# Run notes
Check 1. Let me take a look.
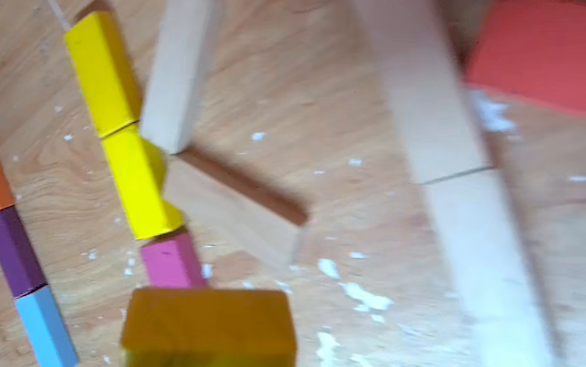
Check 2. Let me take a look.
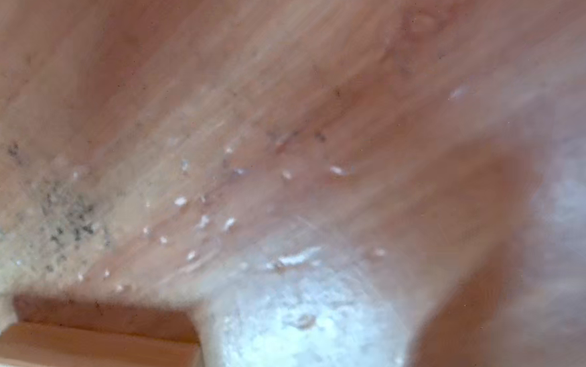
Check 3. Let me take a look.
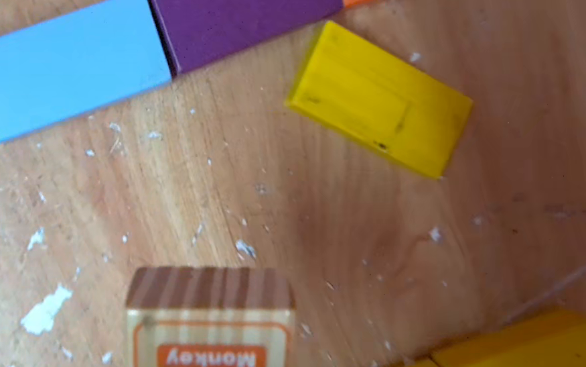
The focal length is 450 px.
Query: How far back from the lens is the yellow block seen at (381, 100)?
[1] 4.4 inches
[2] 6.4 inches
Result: [2] 6.4 inches
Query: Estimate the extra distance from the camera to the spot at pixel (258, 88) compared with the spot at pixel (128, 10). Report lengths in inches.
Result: 1.2 inches
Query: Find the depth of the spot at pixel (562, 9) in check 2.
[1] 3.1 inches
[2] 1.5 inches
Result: [1] 3.1 inches
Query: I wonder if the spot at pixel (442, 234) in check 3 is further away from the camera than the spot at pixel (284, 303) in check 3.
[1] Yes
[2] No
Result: [1] Yes
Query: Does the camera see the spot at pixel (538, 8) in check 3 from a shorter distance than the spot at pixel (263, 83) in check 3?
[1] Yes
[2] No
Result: [2] No
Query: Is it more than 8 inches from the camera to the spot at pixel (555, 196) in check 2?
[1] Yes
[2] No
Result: [2] No
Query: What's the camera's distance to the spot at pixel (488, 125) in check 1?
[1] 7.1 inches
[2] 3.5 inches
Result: [1] 7.1 inches
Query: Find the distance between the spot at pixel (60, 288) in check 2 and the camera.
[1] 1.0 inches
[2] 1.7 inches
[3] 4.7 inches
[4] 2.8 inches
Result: [3] 4.7 inches
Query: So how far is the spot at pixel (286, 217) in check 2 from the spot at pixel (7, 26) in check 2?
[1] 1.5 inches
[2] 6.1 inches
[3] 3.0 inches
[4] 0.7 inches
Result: [3] 3.0 inches
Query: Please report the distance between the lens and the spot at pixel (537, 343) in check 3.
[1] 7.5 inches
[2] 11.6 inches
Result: [1] 7.5 inches
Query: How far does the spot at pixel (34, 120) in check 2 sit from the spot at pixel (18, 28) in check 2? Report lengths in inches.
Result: 0.8 inches
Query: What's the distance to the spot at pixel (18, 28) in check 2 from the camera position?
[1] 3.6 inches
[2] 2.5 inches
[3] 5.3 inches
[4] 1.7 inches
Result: [1] 3.6 inches
